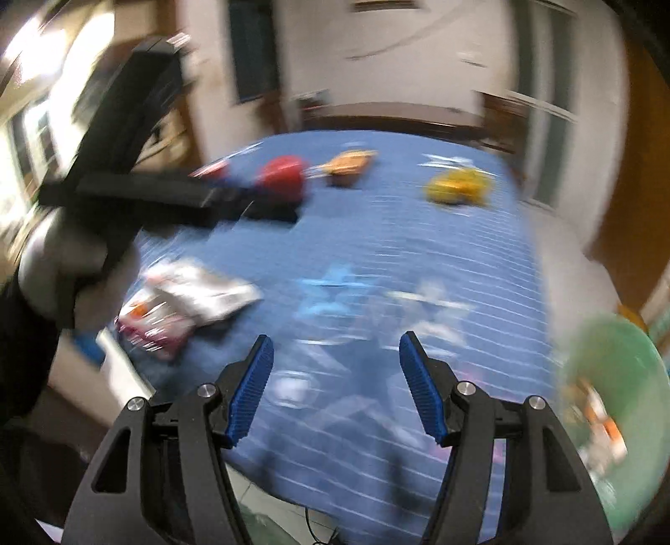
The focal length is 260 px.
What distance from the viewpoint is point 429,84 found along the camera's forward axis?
1609 mm

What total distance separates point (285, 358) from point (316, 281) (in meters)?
0.08

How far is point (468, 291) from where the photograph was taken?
0.707 feet

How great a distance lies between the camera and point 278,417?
0.15 metres

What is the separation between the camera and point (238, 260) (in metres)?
0.27

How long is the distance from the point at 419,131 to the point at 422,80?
1.26 metres

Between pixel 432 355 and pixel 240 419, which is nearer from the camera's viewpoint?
pixel 240 419

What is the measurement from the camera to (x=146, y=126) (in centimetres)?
11.0

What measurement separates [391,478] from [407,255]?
8.03 inches

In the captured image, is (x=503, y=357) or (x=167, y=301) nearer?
(x=503, y=357)

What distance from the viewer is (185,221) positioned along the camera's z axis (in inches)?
3.62

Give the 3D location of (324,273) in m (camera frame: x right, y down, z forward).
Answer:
(-0.012, -0.004, 0.247)

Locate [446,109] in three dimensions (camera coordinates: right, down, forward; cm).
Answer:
(81.4, -125.9, 149.3)

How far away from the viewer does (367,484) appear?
0.367 feet

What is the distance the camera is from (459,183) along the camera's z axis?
12.31 inches

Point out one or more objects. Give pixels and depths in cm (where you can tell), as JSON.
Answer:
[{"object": "green basin", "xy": [620, 377]}, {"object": "red cup", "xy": [283, 176], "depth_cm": 30.9}, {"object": "white packet", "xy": [193, 302], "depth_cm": 18.8}]

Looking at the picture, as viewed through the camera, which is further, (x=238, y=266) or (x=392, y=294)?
(x=238, y=266)

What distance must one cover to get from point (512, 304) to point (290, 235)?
25.3 cm
